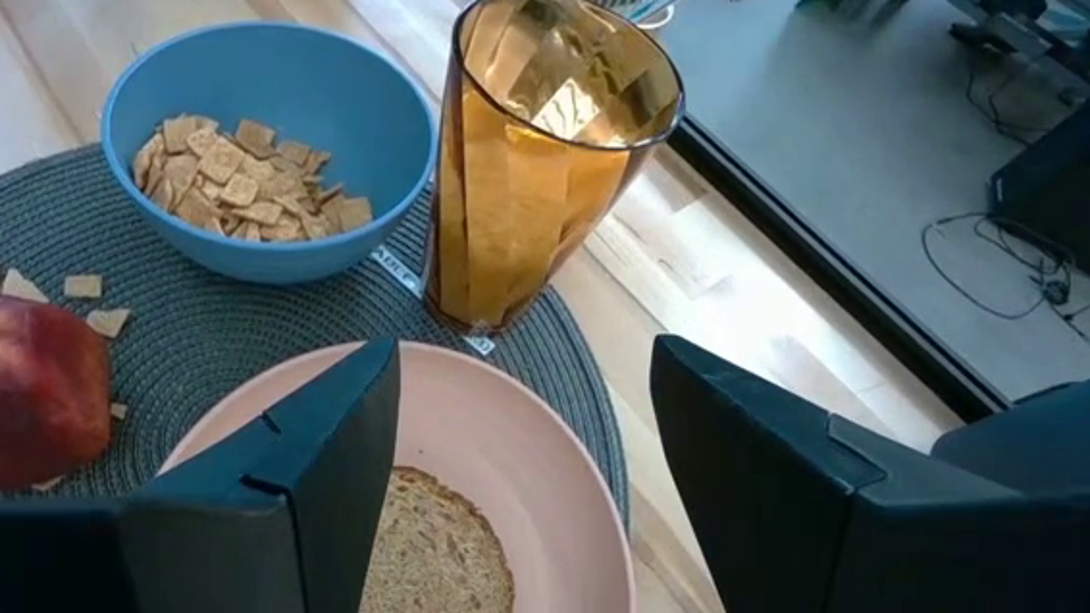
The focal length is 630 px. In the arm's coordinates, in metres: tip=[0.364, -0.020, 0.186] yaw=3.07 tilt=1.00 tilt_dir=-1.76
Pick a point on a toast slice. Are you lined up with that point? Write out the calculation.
Toast slice: pixel (430, 546)
Spot straight below the gripper: (426, 576)
Error right in the image ~ 0.001 m
Error up in the image ~ 0.012 m
Image right, in the arm's axes = (cos(yaw), sin(yaw)) = (cos(3.07), sin(3.07)) = (-0.997, 0.072)
Image up, in the arm's axes = (-sin(yaw), cos(yaw)) = (-0.072, -0.997)
Move = error right * image right + error up * image up = 0.001 * (-0.997, 0.072) + 0.012 * (-0.072, -0.997) = (-0.002, -0.012) m
Goal = tip + move = (0.364, -0.020) + (-0.002, -0.012) = (0.362, -0.032) m
Distance to move = sqrt((-0.002)**2 + (-0.012)**2) = 0.012 m
Lined up (within 0.02 m)? 0.012 < 0.02, so yes
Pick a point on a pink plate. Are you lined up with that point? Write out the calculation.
Pink plate: pixel (515, 430)
Spot straight below the gripper: (426, 576)
Error right in the image ~ 0.039 m
Error up in the image ~ 0.064 m
Image right, in the arm's axes = (cos(yaw), sin(yaw)) = (cos(3.07), sin(3.07)) = (-0.997, 0.072)
Image up, in the arm's axes = (-sin(yaw), cos(yaw)) = (-0.072, -0.997)
Move = error right * image right + error up * image up = 0.039 * (-0.997, 0.072) + 0.064 * (-0.072, -0.997) = (-0.043, -0.061) m
Goal = tip + move = (0.364, -0.020) + (-0.043, -0.061) = (0.321, -0.081) m
Distance to move = sqrt((-0.043)**2 + (-0.061)**2) = 0.075 m
Lined up (within 0.02 m)? 0.075 >= 0.02, so no
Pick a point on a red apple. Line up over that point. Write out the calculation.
Red apple: pixel (0, 392)
Spot straight below the gripper: (426, 576)
Error right in the image ~ -0.148 m
Error up in the image ~ 0.036 m
Image right, in the arm's axes = (cos(yaw), sin(yaw)) = (cos(3.07), sin(3.07)) = (-0.997, 0.072)
Image up, in the arm's axes = (-sin(yaw), cos(yaw)) = (-0.072, -0.997)
Move = error right * image right + error up * image up = -0.148 * (-0.997, 0.072) + 0.036 * (-0.072, -0.997) = (0.145, -0.047) m
Goal = tip + move = (0.364, -0.020) + (0.145, -0.047) = (0.509, -0.067) m
Distance to move = sqrt(0.145**2 + (-0.047)**2) = 0.152 m
Lined up before moving (within 0.02 m)? 0.152 >= 0.02, so no
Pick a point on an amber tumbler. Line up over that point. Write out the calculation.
Amber tumbler: pixel (542, 149)
Spot straight below the gripper: (426, 576)
Error right in the image ~ 0.017 m
Error up in the image ~ 0.109 m
Image right, in the arm's axes = (cos(yaw), sin(yaw)) = (cos(3.07), sin(3.07)) = (-0.997, 0.072)
Image up, in the arm's axes = (-sin(yaw), cos(yaw)) = (-0.072, -0.997)
Move = error right * image right + error up * image up = 0.017 * (-0.997, 0.072) + 0.109 * (-0.072, -0.997) = (-0.025, -0.107) m
Goal = tip + move = (0.364, -0.020) + (-0.025, -0.107) = (0.339, -0.127) m
Distance to move = sqrt((-0.025)**2 + (-0.107)**2) = 0.110 m
Lined up before moving (within 0.02 m)? 0.110 >= 0.02, so no
